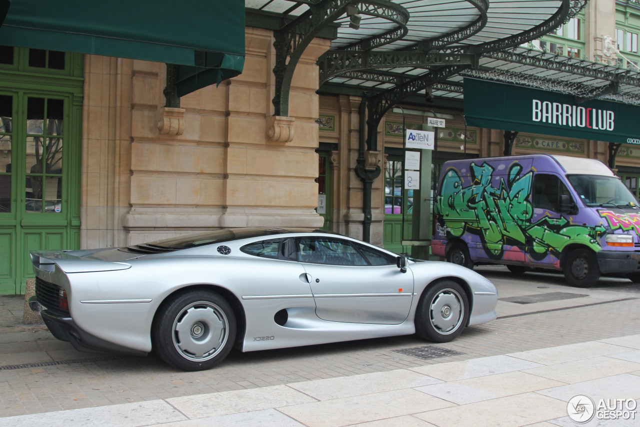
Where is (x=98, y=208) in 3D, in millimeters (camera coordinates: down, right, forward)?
(-81, -3603, 9773)

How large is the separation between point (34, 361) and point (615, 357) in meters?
5.67

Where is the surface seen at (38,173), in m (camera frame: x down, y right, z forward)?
(-0.64, -4.50, 9.61)

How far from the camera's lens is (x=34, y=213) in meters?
9.59

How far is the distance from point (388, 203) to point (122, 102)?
908 centimetres

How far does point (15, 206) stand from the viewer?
9.43 m

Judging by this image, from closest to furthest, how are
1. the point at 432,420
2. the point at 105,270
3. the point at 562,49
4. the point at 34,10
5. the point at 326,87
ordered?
1. the point at 432,420
2. the point at 105,270
3. the point at 34,10
4. the point at 326,87
5. the point at 562,49

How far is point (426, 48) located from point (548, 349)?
8223 millimetres

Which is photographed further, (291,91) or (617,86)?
(617,86)

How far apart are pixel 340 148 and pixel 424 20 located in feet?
17.2

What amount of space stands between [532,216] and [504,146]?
6.70 meters

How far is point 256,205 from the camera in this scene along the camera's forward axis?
10492 mm

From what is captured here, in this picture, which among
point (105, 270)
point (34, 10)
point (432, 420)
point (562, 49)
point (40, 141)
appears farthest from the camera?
point (562, 49)

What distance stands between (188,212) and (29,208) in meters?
2.46

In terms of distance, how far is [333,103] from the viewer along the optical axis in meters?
16.0

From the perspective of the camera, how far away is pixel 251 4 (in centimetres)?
1021

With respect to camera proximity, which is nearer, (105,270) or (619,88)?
(105,270)

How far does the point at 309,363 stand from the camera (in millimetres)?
5742

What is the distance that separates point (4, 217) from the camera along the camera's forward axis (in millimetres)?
9375

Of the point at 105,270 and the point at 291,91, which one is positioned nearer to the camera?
the point at 105,270

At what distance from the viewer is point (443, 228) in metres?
14.7

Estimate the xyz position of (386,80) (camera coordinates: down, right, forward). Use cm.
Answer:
(-329, 165, 1495)

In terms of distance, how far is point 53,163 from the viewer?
9727 millimetres
